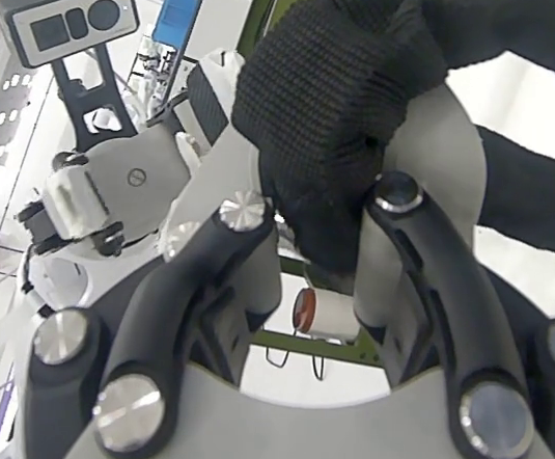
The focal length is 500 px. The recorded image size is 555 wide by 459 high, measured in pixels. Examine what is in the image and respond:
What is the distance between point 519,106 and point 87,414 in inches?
17.01

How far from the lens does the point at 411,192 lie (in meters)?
0.088

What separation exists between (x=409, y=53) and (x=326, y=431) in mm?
56

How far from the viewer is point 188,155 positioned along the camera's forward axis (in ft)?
0.837

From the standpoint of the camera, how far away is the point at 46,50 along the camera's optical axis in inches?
9.67

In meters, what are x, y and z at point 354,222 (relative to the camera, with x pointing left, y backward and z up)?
(-0.015, -0.097, 0.001)

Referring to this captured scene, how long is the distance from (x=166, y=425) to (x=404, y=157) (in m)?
0.061

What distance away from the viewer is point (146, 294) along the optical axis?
8.1cm

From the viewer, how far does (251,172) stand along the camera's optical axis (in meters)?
0.101

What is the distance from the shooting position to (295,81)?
87 mm

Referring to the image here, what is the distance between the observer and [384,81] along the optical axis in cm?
8.1

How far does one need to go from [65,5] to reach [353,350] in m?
0.812

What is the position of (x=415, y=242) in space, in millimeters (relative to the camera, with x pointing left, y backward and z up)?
(-23, -83, -2)

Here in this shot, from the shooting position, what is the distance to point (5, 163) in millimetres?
6542

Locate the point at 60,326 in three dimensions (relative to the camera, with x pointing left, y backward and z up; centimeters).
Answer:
(3.3, -8.2, -1.5)

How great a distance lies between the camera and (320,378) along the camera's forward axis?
217.2 centimetres

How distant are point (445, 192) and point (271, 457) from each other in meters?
0.059

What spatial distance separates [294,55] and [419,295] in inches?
1.79
